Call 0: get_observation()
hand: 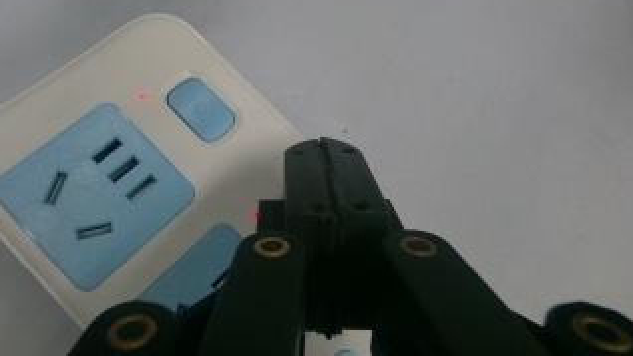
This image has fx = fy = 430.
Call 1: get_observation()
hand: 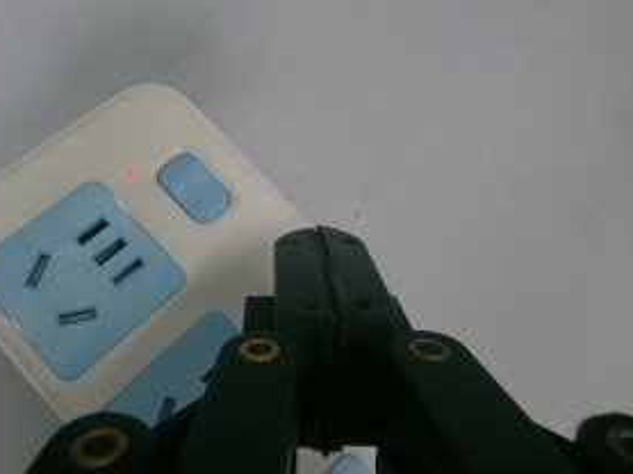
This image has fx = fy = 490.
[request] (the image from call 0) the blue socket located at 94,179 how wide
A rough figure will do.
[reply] Somewhere near 3 cm.
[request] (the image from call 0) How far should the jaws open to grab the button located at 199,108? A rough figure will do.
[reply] I'd say 1 cm.
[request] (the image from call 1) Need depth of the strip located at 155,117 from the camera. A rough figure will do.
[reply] About 13 cm from the camera.
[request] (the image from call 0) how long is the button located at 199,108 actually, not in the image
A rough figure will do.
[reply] I'd guess 2 cm.
